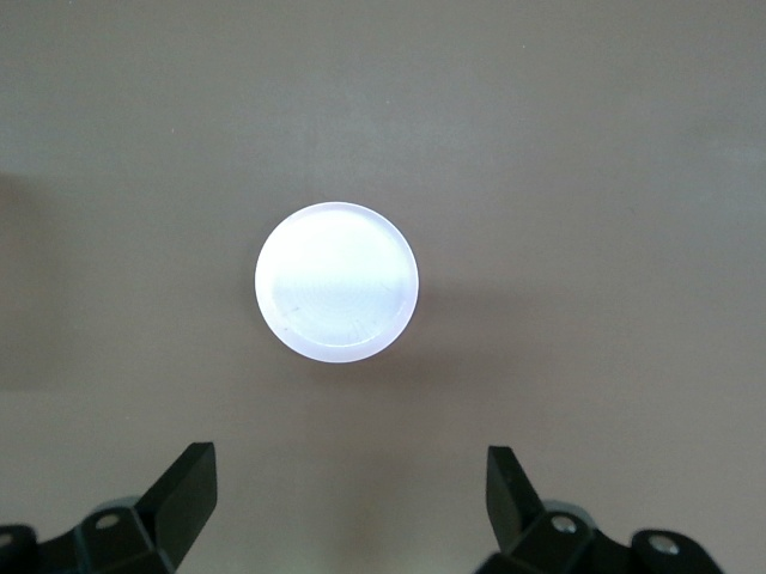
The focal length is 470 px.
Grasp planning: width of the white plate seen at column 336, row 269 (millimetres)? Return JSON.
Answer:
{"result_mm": 184}
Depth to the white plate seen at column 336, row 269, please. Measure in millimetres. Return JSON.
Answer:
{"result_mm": 530}
